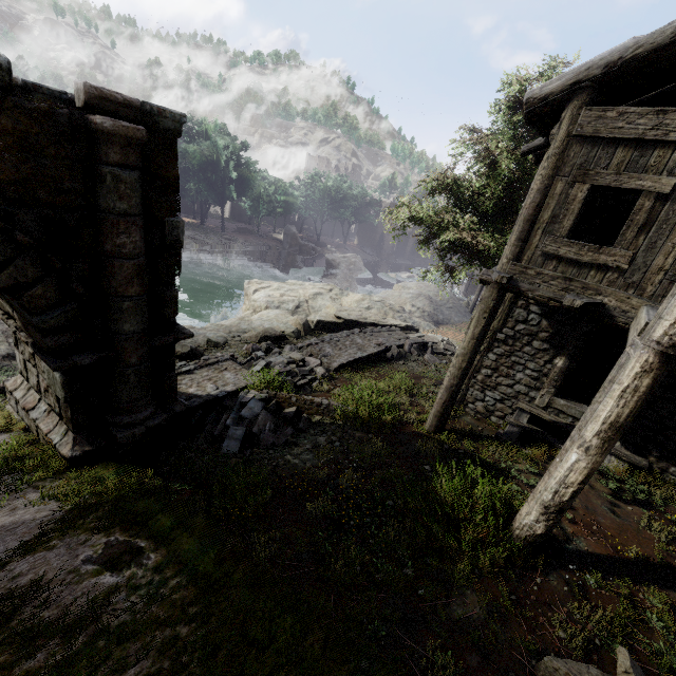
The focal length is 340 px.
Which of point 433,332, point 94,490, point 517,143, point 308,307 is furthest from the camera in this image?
point 433,332

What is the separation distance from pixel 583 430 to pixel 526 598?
2336mm

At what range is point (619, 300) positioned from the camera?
19.0 ft

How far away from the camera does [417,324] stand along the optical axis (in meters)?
22.4

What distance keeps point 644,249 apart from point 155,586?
27.7 ft

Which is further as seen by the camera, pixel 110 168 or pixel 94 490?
pixel 94 490

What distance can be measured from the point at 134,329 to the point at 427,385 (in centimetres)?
921

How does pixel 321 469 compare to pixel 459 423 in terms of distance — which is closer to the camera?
pixel 321 469

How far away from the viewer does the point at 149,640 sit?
10.9 feet

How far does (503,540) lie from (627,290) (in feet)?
15.1

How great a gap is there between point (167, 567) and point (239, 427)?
3433 mm

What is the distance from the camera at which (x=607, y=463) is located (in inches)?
304

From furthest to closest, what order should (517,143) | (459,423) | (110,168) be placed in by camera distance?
(517,143)
(459,423)
(110,168)

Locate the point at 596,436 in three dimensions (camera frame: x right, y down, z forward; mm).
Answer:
(3188, 1219, 4172)

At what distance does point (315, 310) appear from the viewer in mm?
20625

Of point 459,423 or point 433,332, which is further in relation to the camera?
point 433,332

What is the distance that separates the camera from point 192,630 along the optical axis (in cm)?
333

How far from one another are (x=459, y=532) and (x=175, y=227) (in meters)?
6.87

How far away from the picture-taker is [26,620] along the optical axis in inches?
133

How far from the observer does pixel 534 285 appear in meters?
6.54

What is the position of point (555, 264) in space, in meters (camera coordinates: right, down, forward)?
(4.10, -1.39, 6.38)

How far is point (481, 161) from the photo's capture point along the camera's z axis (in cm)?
1294

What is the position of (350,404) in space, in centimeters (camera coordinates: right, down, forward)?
(32, 171, 877)
